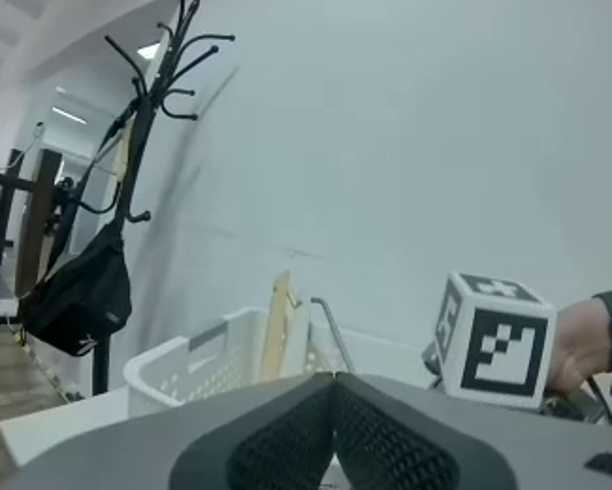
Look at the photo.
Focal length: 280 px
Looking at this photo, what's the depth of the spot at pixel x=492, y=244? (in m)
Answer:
Estimated at 0.590 metres.
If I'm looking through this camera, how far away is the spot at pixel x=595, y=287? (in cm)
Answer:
Depth: 48.4 centimetres.
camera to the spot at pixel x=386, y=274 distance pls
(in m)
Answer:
Depth: 0.678 metres.
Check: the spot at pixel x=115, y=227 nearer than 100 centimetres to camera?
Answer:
yep
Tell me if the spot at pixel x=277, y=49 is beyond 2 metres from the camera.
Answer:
nope
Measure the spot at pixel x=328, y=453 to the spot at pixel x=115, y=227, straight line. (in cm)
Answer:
approx 75.5 centimetres
